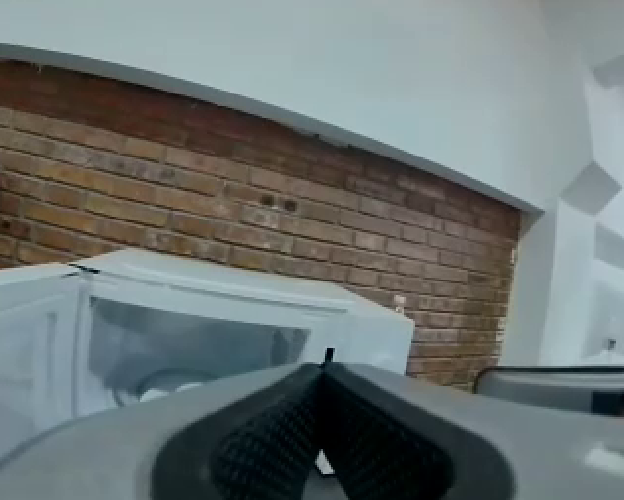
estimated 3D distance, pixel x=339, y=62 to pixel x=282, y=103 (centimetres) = 23.5
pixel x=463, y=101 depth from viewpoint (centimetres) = 93.4
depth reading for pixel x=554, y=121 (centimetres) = 112.3
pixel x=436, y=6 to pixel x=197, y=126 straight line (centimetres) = 101.4
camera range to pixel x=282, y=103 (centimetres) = 73.7
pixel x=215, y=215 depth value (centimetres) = 82.8
